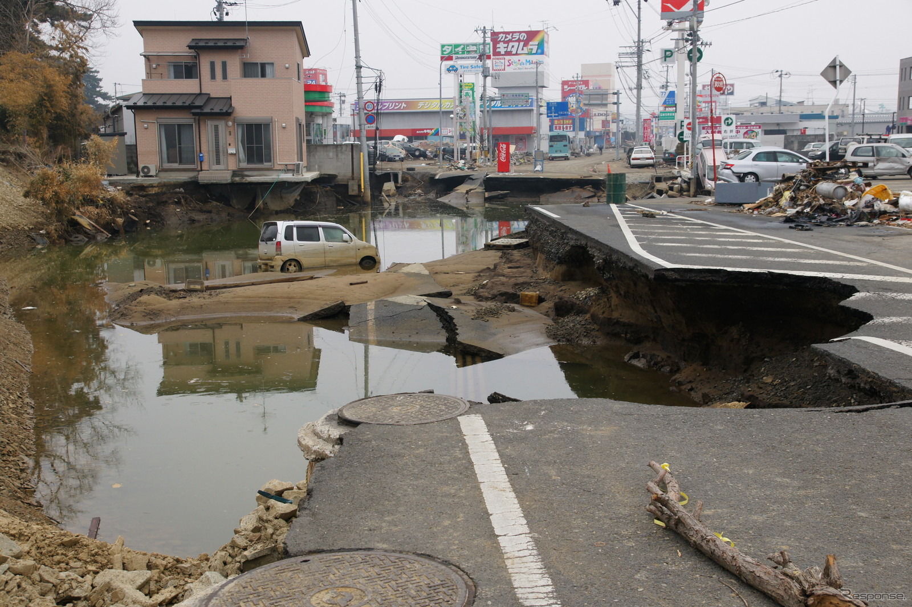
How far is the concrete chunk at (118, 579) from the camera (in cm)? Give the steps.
Endpoints: (93, 579), (149, 581)
Real span ≈ 35.0 cm
Apparent span = sqrt((149 - 93)^2 + (581 - 579)^2) = 56 px
Focal length ≈ 740 px
Depth = focal length * real span / apparent span = 740 * 35.0 / 56 = 462.5 cm
